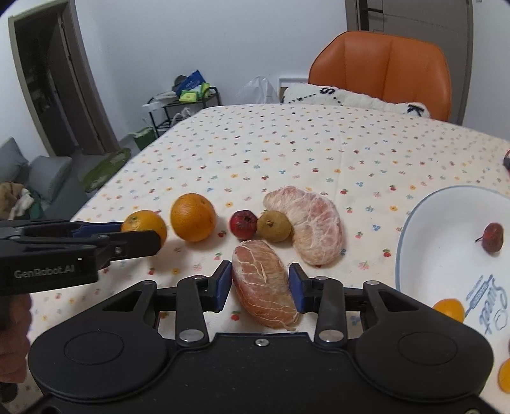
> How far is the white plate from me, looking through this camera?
It's about 145 mm away.
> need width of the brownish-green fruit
Probably around 28 mm.
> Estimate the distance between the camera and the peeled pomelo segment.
About 122 mm from the camera.
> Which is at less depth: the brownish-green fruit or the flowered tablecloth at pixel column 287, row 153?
The brownish-green fruit is closer.
